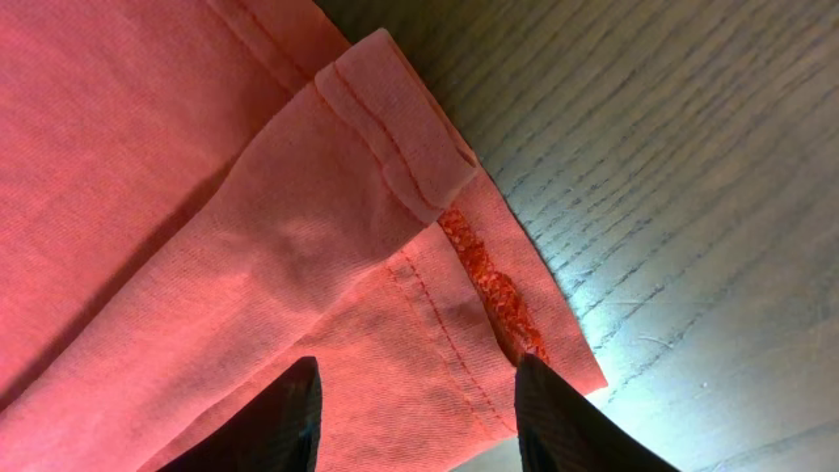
Going by the picture from the wrist, should the gripper shift up or shift down to point at the red cloth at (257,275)?
up

How far forward of the tool tip is the red cloth, along the tool axis? [centimeters] Digits only.
2.5

does the gripper need to shift right to line up with the red cloth
Nope

